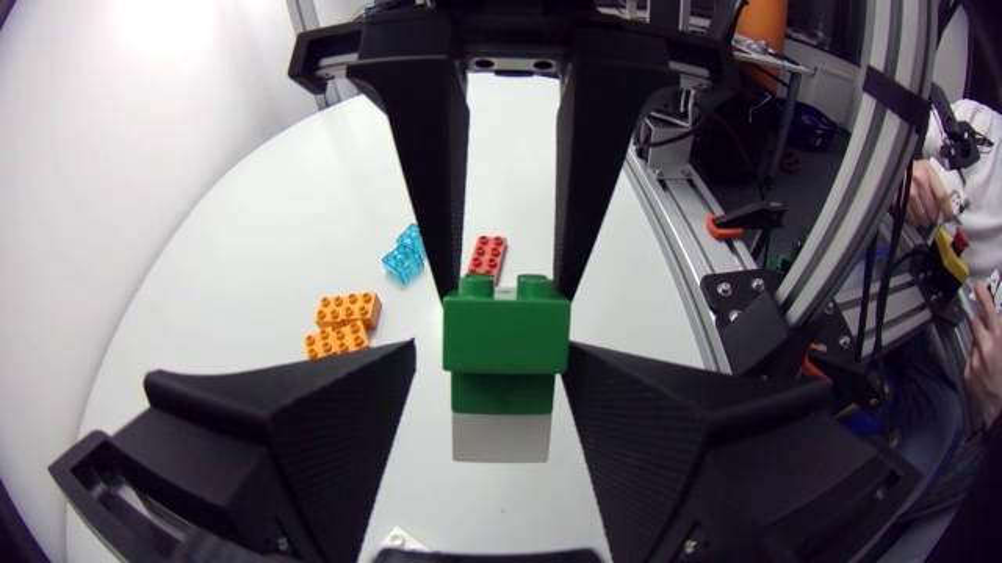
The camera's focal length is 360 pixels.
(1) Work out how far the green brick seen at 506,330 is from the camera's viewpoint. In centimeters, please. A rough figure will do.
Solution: 9
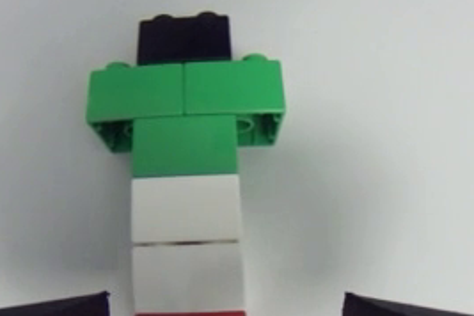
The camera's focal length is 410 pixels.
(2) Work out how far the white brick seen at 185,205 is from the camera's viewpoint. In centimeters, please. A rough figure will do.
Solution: 11
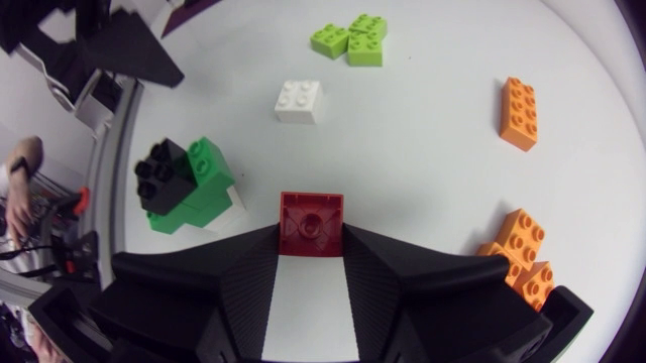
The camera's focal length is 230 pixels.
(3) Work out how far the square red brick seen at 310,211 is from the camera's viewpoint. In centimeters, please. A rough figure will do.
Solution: 12
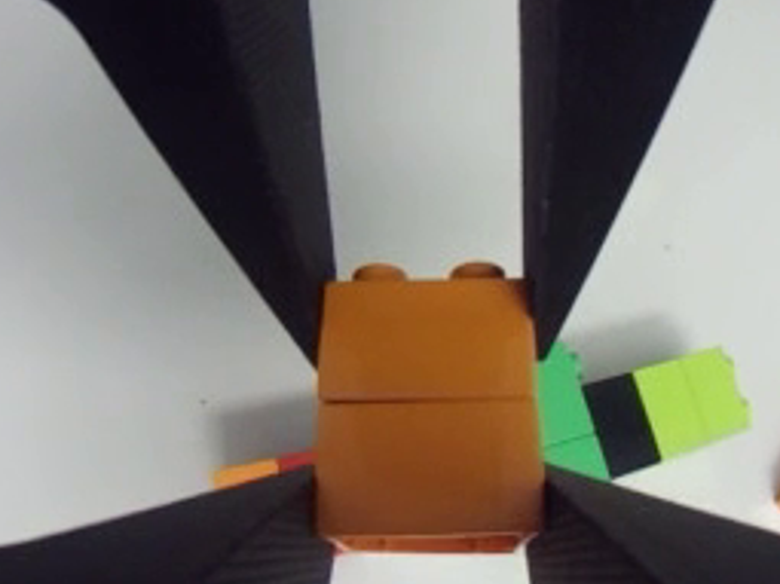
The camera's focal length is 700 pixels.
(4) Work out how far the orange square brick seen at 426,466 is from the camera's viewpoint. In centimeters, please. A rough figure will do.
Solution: 10
